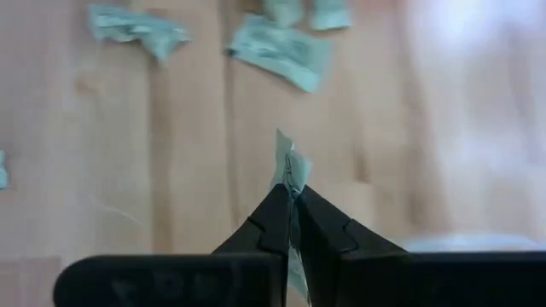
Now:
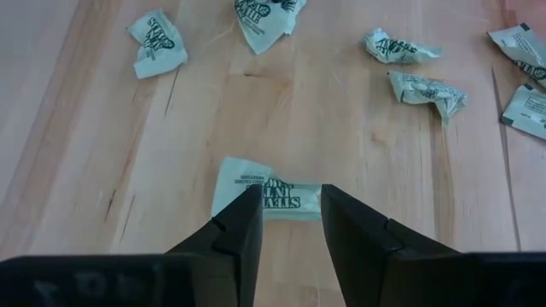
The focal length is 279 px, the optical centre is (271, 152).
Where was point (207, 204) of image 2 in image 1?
out of view
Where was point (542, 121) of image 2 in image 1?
[259, 50]
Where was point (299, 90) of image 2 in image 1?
out of view
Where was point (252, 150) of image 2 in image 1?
out of view
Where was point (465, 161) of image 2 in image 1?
[185, 100]
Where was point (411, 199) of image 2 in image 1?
[125, 147]
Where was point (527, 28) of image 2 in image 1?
out of view
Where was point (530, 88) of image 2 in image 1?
[256, 14]
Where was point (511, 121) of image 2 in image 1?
[233, 52]
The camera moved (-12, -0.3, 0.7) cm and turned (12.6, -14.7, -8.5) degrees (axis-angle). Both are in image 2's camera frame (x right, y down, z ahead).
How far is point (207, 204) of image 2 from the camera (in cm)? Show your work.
Match in image 1: out of view, so can't triangulate
Depth by eye ≈ 15.8 cm
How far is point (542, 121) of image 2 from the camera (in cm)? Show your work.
Match in image 1: (259, 50)
Lens distortion: small
With the camera's turn undone = (259, 50) rotated by (-12.6, 14.7, 8.5) degrees = (341, 118)
Disparity in x = 341 − 542 = -201 px
Pixels from centre = 341 − 271 = 70 px
Depth = (focal length × move right − pixels from centre × move ahead) ÷ disparity = (279 × (-12) − 70 × 0.7) ÷ (-201) = (-3348 − 49) ÷ (-201) = -3397 ÷ (-201) = 16.9 cm
